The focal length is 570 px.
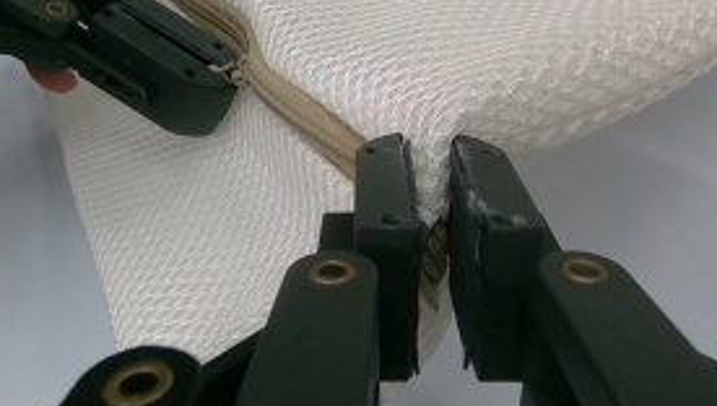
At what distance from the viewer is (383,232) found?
0.08 metres

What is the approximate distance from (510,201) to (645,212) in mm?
96

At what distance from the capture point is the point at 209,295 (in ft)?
0.51

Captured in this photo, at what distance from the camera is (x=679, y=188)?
0.15 meters

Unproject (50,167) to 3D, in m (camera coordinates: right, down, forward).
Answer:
(-0.139, -0.016, 0.263)

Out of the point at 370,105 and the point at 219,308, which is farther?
the point at 219,308

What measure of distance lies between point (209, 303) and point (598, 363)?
0.12 meters

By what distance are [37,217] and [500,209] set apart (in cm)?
23.7

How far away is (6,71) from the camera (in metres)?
0.31

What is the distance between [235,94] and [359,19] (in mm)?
42

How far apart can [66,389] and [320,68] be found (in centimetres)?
15.7

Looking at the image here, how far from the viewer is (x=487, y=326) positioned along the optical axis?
0.261 ft

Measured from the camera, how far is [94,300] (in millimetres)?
223

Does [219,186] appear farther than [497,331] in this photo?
Yes

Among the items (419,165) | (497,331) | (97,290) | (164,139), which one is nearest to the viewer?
(497,331)

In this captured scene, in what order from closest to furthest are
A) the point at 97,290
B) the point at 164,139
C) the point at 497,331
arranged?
the point at 497,331 < the point at 164,139 < the point at 97,290

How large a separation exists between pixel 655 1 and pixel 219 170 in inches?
4.94

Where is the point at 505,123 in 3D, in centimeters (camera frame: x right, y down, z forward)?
(3.1, -1.7, 11.5)

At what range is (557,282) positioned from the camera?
0.07m

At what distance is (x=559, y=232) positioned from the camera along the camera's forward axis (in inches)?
6.38

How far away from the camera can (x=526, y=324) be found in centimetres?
7.7

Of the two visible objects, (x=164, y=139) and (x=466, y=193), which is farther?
(x=164, y=139)

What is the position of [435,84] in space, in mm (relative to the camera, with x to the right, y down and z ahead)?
(16, -24, 113)
